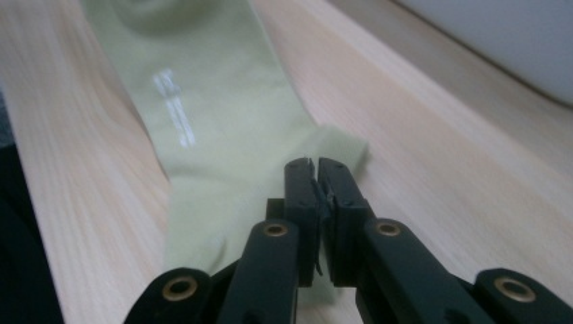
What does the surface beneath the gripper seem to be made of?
Light wood or wood-look laminate

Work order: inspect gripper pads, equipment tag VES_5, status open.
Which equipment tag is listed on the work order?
The equipment tag listed is VES_5.

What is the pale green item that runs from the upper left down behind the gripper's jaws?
It looks like a sock with a small white marking on it.

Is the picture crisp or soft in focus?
The picture is rather soft and slightly blurry.

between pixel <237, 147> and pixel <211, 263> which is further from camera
pixel <237, 147>

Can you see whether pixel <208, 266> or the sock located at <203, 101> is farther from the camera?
the sock located at <203, 101>

